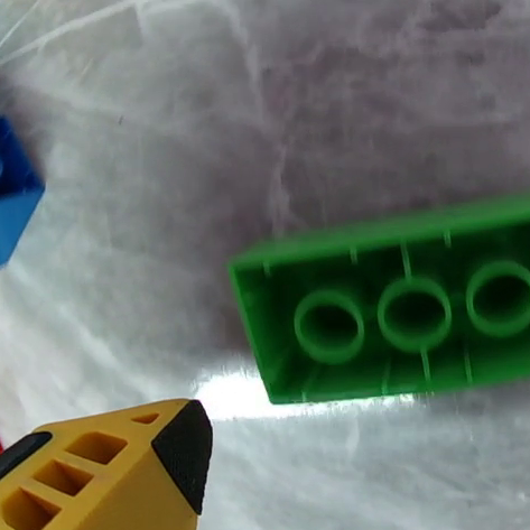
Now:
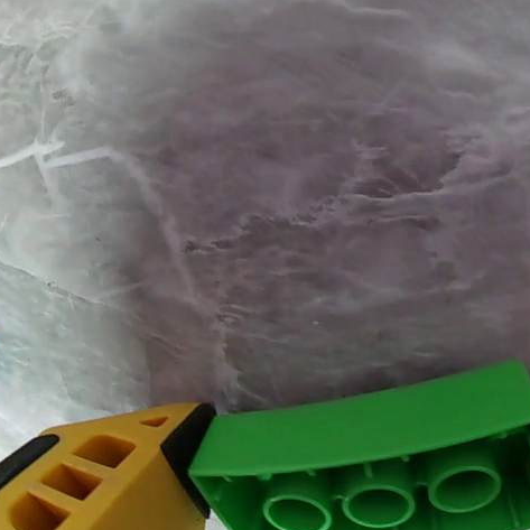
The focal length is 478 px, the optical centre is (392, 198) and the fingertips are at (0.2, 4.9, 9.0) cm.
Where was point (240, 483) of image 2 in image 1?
[278, 285]
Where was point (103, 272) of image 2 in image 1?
[179, 101]
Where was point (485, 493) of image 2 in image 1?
[522, 310]
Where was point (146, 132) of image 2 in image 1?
out of view
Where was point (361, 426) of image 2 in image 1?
[405, 222]
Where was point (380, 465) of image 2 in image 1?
[419, 262]
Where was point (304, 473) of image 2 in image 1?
[346, 257]
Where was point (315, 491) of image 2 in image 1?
[351, 294]
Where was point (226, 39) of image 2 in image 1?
out of view
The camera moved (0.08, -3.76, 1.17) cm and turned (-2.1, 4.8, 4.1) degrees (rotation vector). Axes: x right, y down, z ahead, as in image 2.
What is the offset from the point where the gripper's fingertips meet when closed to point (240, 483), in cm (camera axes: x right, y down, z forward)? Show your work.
Match in image 1: (278, 285)
Lens distortion: too large to triangulate
Estimated depth ≈ 7.4 cm
Right of the camera ≈ -2.9 cm
Down from the camera ≈ 5.4 cm
From the fingertips = (right, down, depth) − fingertips = (-2.9, 5.4, 7.4) − (0.2, 4.9, 9.0) = (-3.1, 0.5, -1.6) cm
Between the fingers? maybe
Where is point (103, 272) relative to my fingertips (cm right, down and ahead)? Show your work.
Match in image 1: (179, 101)
Lens distortion: too large to triangulate
Estimated depth ≈ 8.3 cm
Right of the camera ≈ -6.0 cm
Down from the camera ≈ 1.6 cm
From the fingertips = (right, down, depth) − fingertips = (-6.0, 1.6, 8.3) − (0.2, 4.9, 9.0) = (-6.2, -3.3, -0.7) cm
Between the fingers? no
